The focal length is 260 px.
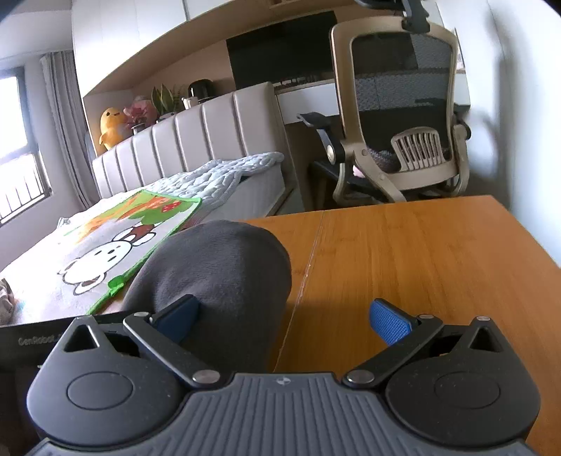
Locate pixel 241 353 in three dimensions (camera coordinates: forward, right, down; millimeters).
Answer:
(119, -21, 56)

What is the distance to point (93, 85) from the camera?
4.285 feet

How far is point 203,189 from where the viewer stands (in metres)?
0.734

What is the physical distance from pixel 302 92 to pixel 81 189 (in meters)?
2.306

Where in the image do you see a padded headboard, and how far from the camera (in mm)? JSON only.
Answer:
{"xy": [189, 140], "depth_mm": 1249}

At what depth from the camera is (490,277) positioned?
0.581 ft

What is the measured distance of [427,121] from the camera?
0.694 meters

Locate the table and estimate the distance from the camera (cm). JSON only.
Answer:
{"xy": [420, 253], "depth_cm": 23.9}

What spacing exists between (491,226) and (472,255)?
0.073 m

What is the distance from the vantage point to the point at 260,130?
1137 millimetres

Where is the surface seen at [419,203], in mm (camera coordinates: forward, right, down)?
(336, 194, -51)

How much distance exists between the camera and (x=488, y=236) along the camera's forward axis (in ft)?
0.739

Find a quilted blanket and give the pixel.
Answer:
(217, 179)

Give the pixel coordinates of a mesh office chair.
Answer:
(403, 116)

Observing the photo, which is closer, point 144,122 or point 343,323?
point 343,323

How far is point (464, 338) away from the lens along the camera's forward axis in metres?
0.065

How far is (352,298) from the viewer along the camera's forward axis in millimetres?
212

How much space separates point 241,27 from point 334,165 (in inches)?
49.29

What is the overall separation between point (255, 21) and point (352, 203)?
138.0 cm

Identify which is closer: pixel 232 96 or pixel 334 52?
pixel 334 52

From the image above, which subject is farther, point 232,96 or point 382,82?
point 232,96
